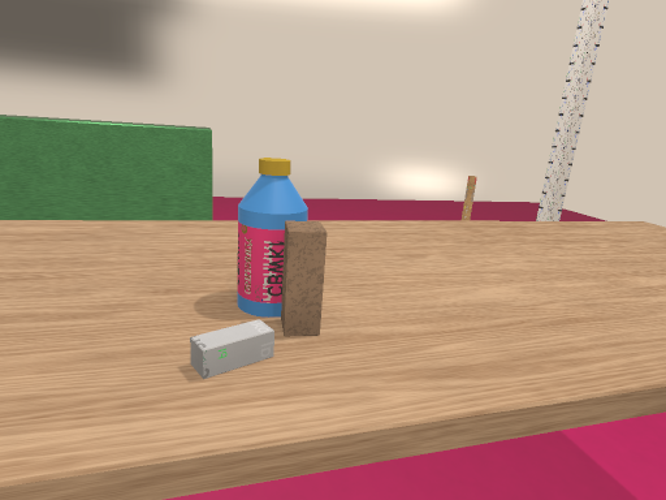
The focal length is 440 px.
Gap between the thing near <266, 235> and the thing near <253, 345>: 5 cm
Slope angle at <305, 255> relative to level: 90 deg
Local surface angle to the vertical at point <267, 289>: 0 deg
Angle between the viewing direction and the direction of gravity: 73 deg
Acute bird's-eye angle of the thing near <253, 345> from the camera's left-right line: 39 deg
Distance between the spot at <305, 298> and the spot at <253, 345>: 7 cm
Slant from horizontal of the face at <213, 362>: 90 deg
